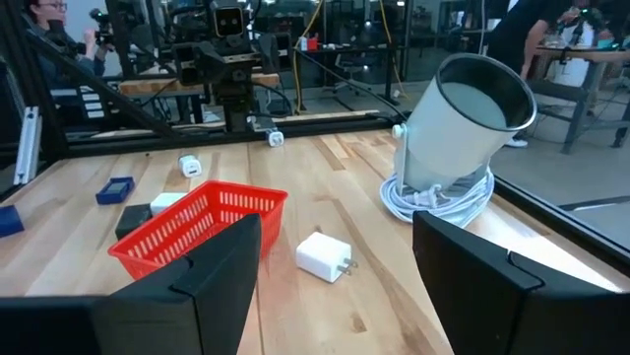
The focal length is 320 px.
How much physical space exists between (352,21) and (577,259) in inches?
168.34

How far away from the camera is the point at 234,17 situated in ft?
1.64

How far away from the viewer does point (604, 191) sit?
6.956ft

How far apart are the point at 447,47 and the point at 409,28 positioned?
22.41 inches

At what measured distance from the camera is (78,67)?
0.59 m

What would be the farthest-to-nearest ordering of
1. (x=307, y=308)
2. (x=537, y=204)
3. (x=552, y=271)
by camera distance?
(x=537, y=204) > (x=307, y=308) > (x=552, y=271)

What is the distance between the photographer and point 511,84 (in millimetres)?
353

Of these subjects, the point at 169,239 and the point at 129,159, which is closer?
the point at 169,239

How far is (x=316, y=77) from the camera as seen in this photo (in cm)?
425.7

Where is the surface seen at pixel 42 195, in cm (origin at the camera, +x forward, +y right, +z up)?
(50.1, -42.7, -3.4)

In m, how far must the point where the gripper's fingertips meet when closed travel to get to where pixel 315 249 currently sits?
0.22

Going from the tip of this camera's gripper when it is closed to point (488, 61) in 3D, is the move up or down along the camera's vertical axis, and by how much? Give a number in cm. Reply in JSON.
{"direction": "up", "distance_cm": 14.4}

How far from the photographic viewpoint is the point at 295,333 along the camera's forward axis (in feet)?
0.88

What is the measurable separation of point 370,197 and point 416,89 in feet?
14.85

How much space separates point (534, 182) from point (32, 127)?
2.69 metres

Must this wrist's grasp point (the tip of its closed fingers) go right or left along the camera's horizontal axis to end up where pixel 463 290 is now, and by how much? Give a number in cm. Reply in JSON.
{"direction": "right", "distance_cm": 2.6}

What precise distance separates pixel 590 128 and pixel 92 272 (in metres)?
3.86

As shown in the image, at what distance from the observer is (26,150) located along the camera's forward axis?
0.56m

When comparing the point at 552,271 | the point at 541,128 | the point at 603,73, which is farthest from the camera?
the point at 541,128

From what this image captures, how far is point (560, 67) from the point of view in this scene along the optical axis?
9.692 ft

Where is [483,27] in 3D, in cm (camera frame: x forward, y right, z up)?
(361.4, 193.3, 167.0)

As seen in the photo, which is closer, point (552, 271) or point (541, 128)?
point (552, 271)

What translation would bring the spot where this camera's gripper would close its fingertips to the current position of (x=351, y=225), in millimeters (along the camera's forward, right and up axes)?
(302, 38, -46)

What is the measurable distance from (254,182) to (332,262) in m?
0.26

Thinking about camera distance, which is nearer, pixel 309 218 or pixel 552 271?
pixel 552 271

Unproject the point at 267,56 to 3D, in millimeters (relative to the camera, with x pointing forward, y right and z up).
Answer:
(474, -69, 174)

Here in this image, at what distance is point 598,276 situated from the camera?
31.6cm
